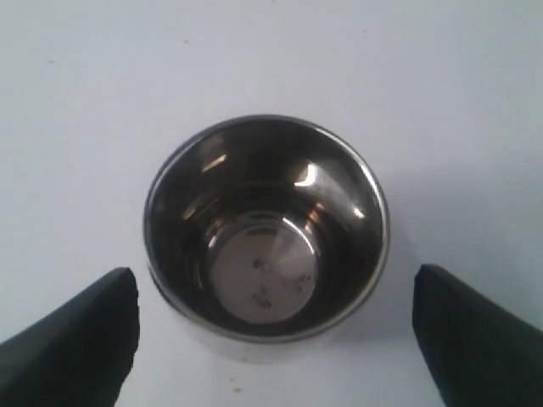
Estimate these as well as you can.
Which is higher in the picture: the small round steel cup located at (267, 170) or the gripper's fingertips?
the small round steel cup located at (267, 170)

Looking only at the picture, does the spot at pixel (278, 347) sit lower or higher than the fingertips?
lower

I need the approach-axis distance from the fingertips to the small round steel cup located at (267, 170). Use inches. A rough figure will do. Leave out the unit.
2

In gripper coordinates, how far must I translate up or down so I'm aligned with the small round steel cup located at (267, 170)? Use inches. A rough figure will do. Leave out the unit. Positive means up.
1

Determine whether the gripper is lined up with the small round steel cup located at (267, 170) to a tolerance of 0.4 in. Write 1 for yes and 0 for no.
0

